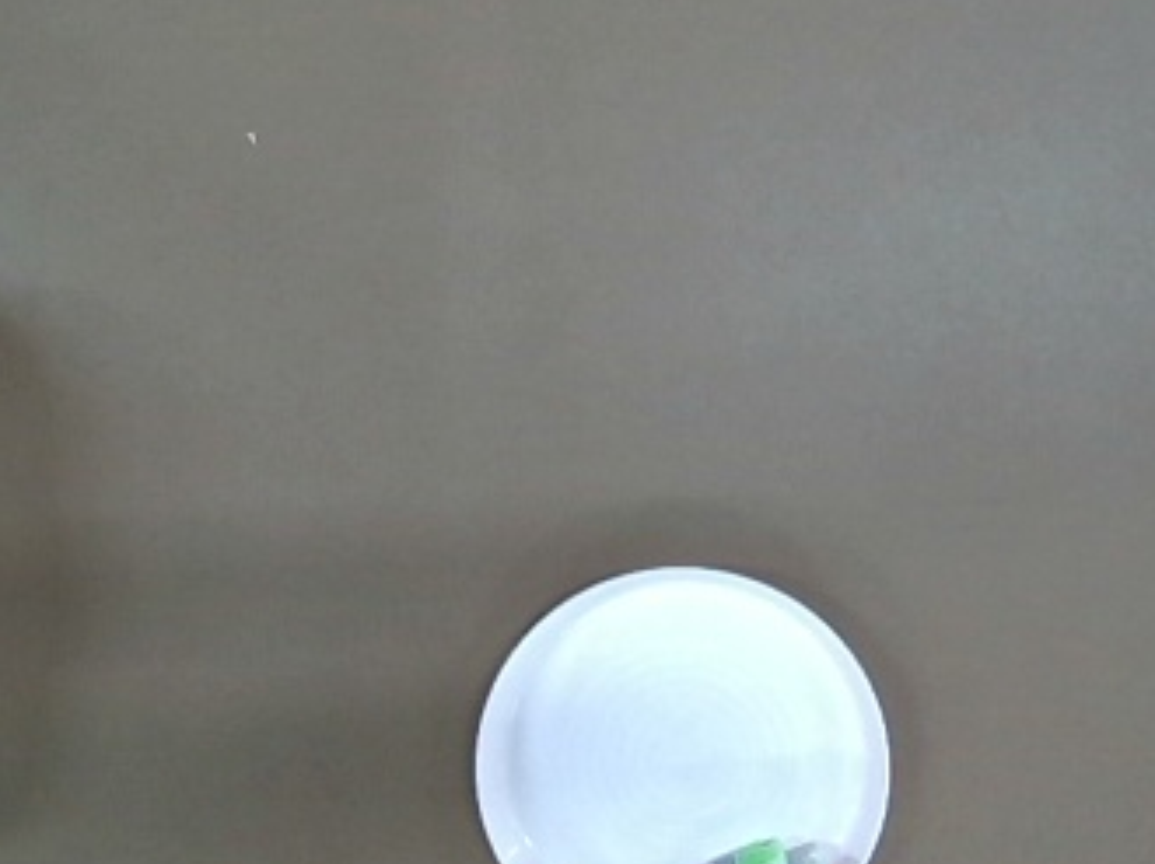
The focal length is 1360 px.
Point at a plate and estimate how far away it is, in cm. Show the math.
Location: (684, 715)
Edge pixels: (477, 769), (887, 769)
Size in the image = 887 - 477 = 410 px
Physical size ~ 18.4 cm
Distance = focal length * physical size / size in the image = 1360 * 18.4 / 410 = 61.0 cm
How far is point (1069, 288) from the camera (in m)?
0.601
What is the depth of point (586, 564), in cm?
61.4
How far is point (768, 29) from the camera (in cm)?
59.3
